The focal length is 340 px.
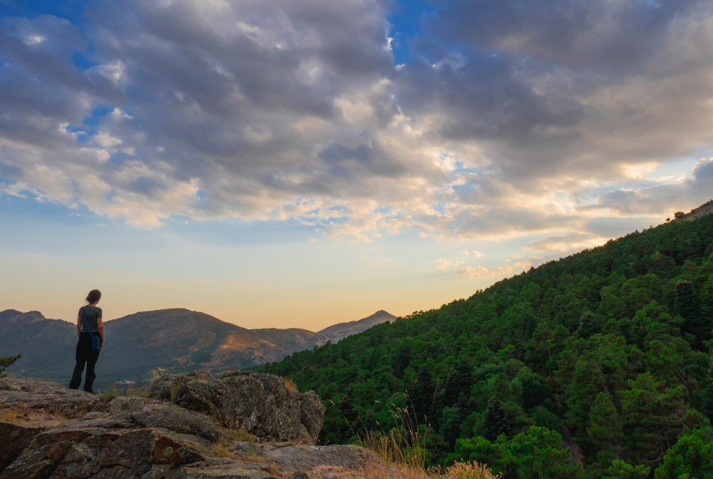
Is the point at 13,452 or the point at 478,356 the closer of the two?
the point at 13,452

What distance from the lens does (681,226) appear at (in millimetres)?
72938

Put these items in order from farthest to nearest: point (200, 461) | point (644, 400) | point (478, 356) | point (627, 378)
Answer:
point (478, 356) > point (627, 378) > point (644, 400) > point (200, 461)

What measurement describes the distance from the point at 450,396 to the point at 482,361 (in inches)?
415

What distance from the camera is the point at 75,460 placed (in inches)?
173

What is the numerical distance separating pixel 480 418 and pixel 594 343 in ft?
58.8

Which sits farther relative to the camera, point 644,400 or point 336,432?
point 336,432

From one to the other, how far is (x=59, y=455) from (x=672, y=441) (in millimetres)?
38227

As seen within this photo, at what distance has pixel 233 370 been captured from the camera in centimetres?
941

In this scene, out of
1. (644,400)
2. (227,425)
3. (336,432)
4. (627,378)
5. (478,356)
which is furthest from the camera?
(478,356)

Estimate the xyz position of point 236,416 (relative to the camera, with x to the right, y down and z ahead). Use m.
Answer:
(-2.84, 4.18, 7.96)

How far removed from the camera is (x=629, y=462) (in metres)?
26.8

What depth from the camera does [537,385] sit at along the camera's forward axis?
38.9 m

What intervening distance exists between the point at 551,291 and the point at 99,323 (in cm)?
7647

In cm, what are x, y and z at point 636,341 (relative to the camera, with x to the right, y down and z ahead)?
(3333, 1218, 4016)

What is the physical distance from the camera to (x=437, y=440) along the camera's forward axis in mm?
35781

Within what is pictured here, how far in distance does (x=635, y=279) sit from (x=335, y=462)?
64.7 meters

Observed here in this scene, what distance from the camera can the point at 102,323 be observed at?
8.35 metres

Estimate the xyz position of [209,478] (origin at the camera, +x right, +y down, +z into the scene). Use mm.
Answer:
(-1691, 2761, 3893)

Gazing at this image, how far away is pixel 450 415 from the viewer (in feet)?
124

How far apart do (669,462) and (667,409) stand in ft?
40.3

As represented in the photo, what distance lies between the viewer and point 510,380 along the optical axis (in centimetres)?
3850

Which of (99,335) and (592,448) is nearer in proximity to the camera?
(99,335)
